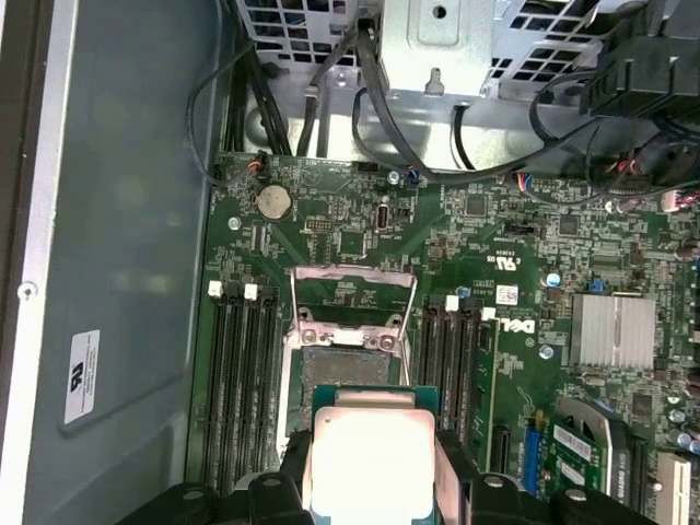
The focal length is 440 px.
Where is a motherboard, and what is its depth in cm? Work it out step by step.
Position in the image: (545, 316)
Endpoints: (198, 320), (692, 356)
Span in the image = √((692 − 198)² + (356 − 320)²) = 495 px
Actual span ≈ 30.1 cm
Depth = focal length × actual span ÷ span in the image = 440 × 30.1 ÷ 495 = 26.8 cm
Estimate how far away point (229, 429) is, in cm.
25.5
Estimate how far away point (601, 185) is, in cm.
26.0
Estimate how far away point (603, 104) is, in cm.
20.9
